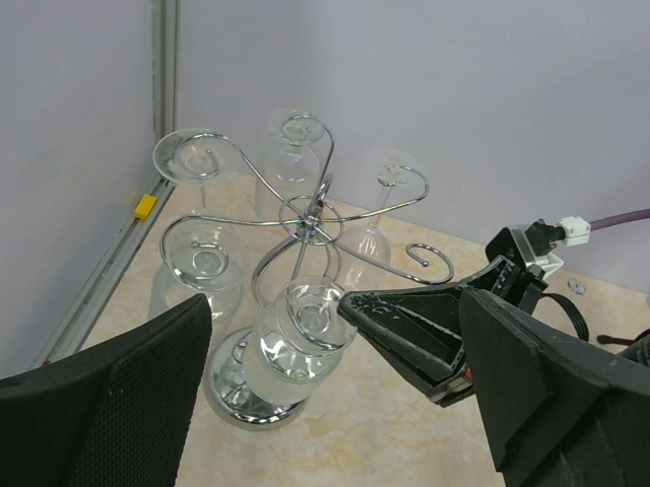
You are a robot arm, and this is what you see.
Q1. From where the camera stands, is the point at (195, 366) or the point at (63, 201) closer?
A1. The point at (195, 366).

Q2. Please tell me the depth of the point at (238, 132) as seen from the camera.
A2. 82.3 cm.

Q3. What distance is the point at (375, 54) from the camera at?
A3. 68.7 cm.

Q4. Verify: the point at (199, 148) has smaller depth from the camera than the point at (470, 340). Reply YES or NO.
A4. NO.

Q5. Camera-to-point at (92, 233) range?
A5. 67.4 cm.

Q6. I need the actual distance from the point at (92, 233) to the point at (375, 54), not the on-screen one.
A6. 51.5 cm.

